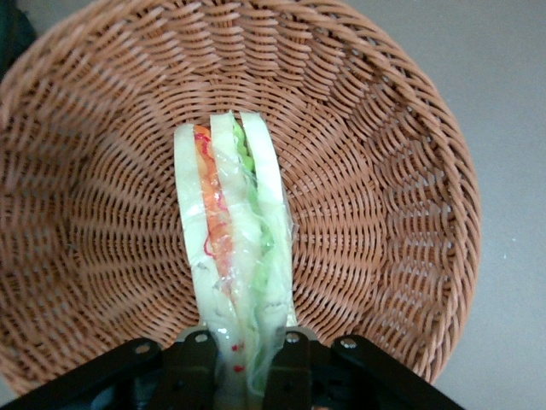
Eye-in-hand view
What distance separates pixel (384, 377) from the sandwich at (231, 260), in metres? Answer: ~0.069 m
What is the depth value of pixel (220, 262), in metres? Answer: It's 0.136 m away.
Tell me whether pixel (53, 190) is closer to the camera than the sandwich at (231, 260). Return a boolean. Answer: false
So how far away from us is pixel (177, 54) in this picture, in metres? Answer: 0.201 m from the camera.
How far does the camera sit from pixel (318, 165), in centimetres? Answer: Roughly 22.2 cm from the viewpoint.
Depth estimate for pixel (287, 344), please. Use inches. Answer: Close to 4.5 in.
